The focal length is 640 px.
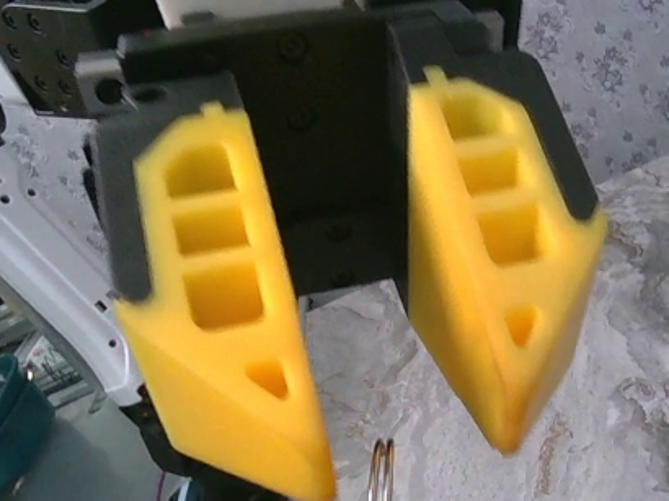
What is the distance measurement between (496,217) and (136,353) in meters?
0.059

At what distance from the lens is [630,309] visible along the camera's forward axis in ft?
1.681

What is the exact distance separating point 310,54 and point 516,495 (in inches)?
14.64

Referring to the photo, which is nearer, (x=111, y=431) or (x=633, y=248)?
(x=633, y=248)

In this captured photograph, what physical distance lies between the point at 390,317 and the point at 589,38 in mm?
369

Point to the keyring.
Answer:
(379, 478)

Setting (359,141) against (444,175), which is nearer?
(444,175)

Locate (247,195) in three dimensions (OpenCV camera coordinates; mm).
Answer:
(-14, -9, 103)

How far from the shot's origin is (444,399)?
1.730 ft

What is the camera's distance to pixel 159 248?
9.8 centimetres

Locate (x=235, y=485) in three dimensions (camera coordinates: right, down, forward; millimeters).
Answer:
(-79, 188, 500)

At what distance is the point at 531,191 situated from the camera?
104mm

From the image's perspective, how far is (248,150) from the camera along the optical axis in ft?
0.357

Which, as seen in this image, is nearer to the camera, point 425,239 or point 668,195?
point 425,239

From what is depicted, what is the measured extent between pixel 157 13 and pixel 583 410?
38.1cm

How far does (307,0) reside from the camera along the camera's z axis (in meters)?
0.143

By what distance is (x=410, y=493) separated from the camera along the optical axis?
45.9 cm

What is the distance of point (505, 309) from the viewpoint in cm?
9.3
